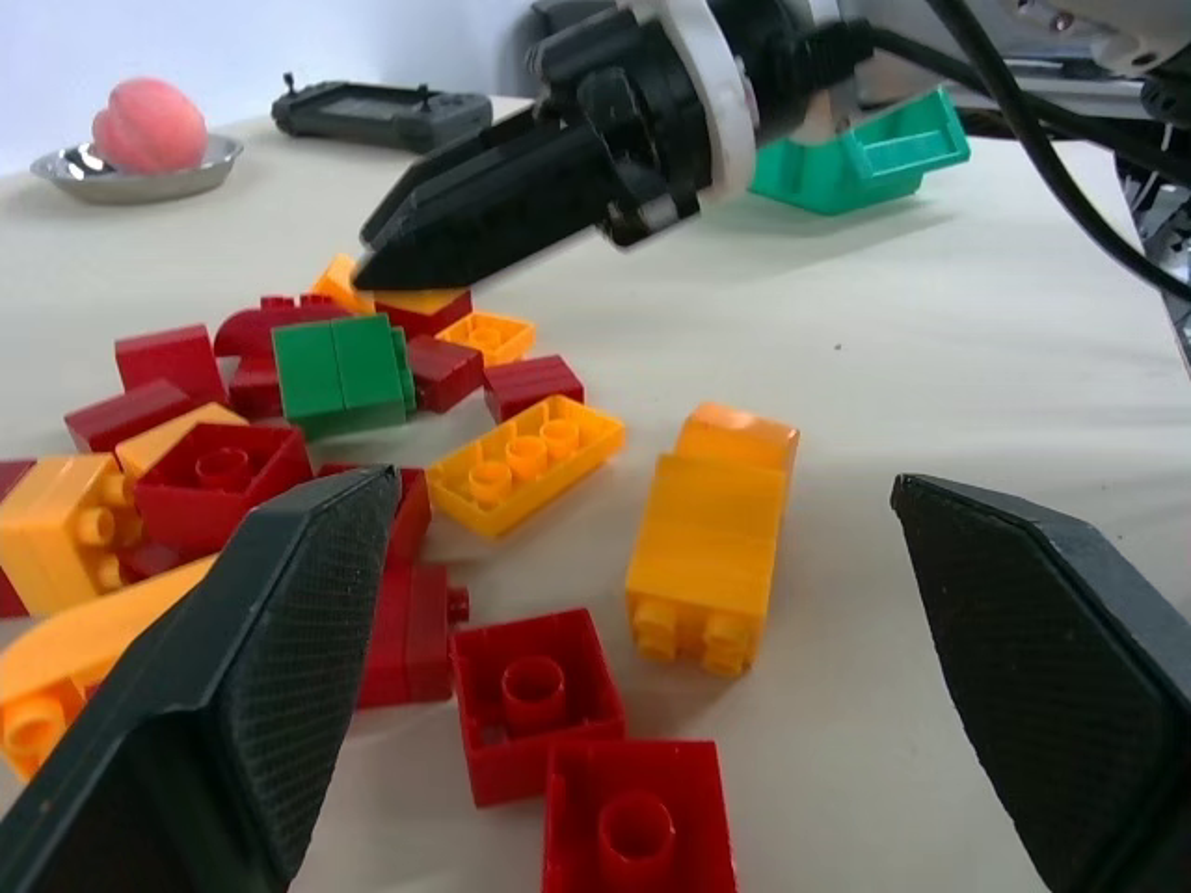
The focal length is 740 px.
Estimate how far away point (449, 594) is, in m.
0.193
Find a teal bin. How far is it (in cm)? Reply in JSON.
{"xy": [875, 166], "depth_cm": 45.7}
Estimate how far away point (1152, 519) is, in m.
0.235
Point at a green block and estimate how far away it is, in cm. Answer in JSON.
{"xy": [307, 367], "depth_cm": 24.5}
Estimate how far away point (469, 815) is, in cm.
15.5
